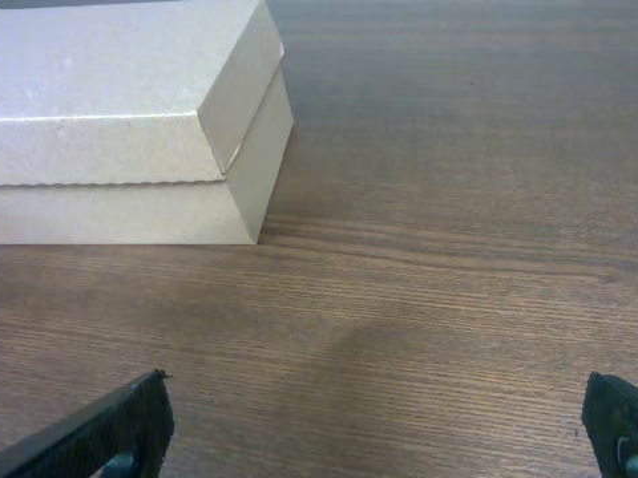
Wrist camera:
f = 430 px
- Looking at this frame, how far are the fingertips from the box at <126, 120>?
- 188 millimeters
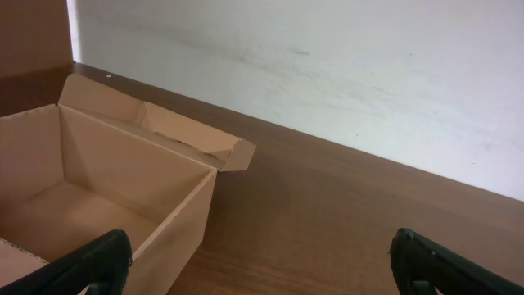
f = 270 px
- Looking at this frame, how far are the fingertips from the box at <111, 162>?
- 251 millimeters
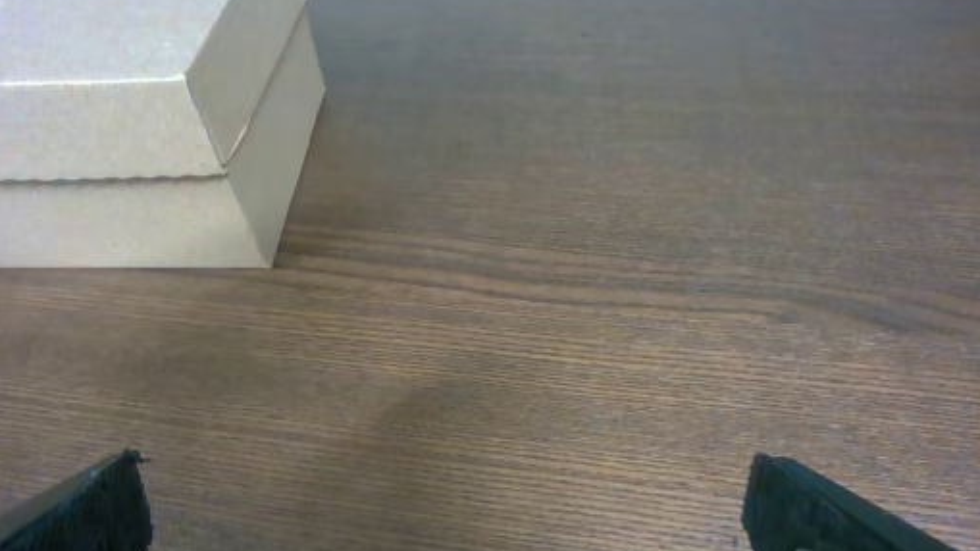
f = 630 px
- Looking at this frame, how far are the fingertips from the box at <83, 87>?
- 188 millimeters
